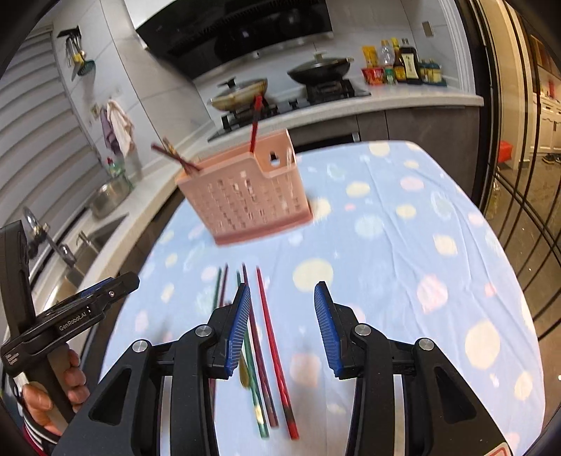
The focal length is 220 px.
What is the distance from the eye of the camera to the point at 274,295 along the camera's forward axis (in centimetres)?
27.8

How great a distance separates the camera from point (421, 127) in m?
0.67

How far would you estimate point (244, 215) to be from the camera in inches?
13.52

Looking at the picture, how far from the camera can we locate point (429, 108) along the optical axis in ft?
1.98

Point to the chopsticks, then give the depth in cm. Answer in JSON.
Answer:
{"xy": [275, 350], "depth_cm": 22.1}

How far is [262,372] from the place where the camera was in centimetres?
20.5

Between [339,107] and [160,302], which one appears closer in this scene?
[160,302]

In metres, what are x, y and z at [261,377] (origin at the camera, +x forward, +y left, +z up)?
(0.200, 0.022, -0.154)

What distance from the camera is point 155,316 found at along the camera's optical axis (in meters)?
0.31

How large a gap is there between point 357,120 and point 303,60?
667 millimetres

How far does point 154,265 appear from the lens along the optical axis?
42.0 cm

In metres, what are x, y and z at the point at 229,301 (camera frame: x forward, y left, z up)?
(0.293, 0.074, -0.093)

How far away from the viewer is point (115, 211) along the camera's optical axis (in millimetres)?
745

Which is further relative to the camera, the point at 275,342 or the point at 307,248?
the point at 307,248

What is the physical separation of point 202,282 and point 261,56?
1.30 metres

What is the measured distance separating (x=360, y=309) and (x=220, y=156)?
306 millimetres

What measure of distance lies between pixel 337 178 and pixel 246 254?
24.0 centimetres

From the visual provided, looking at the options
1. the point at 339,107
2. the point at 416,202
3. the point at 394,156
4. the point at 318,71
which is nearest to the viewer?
the point at 416,202
